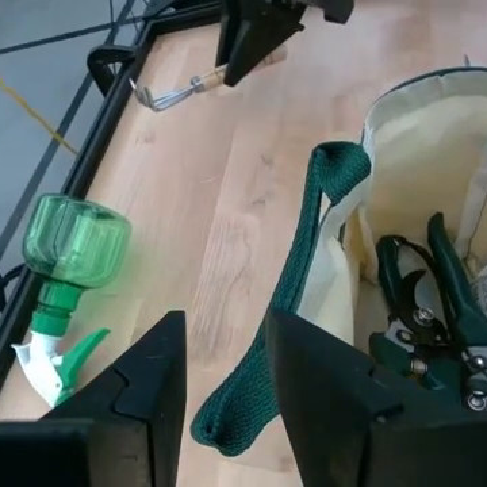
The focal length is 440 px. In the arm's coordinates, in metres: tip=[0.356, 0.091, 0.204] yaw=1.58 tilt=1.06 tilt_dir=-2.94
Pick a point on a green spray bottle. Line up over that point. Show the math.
Green spray bottle: pixel (77, 234)
Spot straight below the gripper: (258, 387)
Offset right in the picture ≈ -0.149 m
Offset up in the picture ≈ 0.183 m
Picture right, in the arm's axes = (cos(yaw), sin(yaw)) = (cos(1.58), sin(1.58)) = (-0.009, 1.000)
Picture up, in the arm's axes = (-sin(yaw), cos(yaw)) = (-1.000, -0.009)
Move = offset right * picture right + offset up * picture up = -0.149 * (-0.009, 1.000) + 0.183 * (-1.000, -0.009) = (-0.182, -0.151) m
Goal = tip + move = (0.356, 0.091) + (-0.182, -0.151) = (0.174, -0.060) m
Distance to move = sqrt((-0.182)^2 + (-0.151)^2) = 0.236 m
Lined up to begin with (within 0.02 m)? 0.236 >= 0.02, so no
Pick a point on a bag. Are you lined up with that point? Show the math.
Bag: pixel (483, 149)
Spot straight below the gripper: (258, 387)
Offset right in the picture ≈ 0.124 m
Offset up in the picture ≈ 0.128 m
Picture right, in the arm's axes = (cos(yaw), sin(yaw)) = (cos(1.58), sin(1.58)) = (-0.009, 1.000)
Picture up, in the arm's axes = (-sin(yaw), cos(yaw)) = (-1.000, -0.009)
Move = offset right * picture right + offset up * picture up = 0.124 * (-0.009, 1.000) + 0.128 * (-1.000, -0.009) = (-0.129, 0.123) m
Goal = tip + move = (0.356, 0.091) + (-0.129, 0.123) = (0.227, 0.214) m
Distance to move = sqrt((-0.129)^2 + 0.123^2) = 0.178 m
Lined up (within 0.02 m)? 0.178 >= 0.02, so no
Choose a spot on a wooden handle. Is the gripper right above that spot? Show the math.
Wooden handle: pixel (210, 80)
Spot straight below the gripper: (258, 387)
Offset right in the picture ≈ -0.024 m
Offset up in the picture ≈ 0.330 m
Picture right, in the arm's axes = (cos(yaw), sin(yaw)) = (cos(1.58), sin(1.58)) = (-0.009, 1.000)
Picture up, in the arm's axes = (-sin(yaw), cos(yaw)) = (-1.000, -0.009)
Move = offset right * picture right + offset up * picture up = -0.024 * (-0.009, 1.000) + 0.330 * (-1.000, -0.009) = (-0.330, -0.027) m
Goal = tip + move = (0.356, 0.091) + (-0.330, -0.027) = (0.026, 0.064) m
Distance to move = sqrt((-0.330)^2 + (-0.027)^2) = 0.331 m
Lined up (within 0.02 m)? 0.331 >= 0.02, so no
